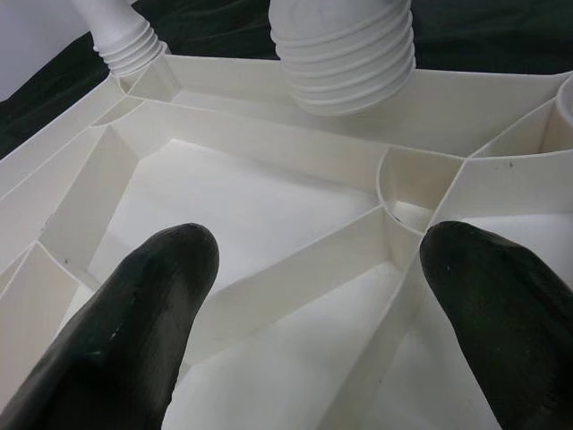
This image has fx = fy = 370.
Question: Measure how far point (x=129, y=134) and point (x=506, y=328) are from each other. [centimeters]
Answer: Somewhere around 26.0 cm.

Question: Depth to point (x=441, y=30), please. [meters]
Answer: Its depth is about 0.247 m.

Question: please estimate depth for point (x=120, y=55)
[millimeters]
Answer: 284 mm from the camera.

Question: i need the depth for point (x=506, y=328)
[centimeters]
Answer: About 6.8 cm from the camera.

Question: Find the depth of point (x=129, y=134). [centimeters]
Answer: I'd say 26.2 cm.

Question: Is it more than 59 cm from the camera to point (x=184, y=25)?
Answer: nope

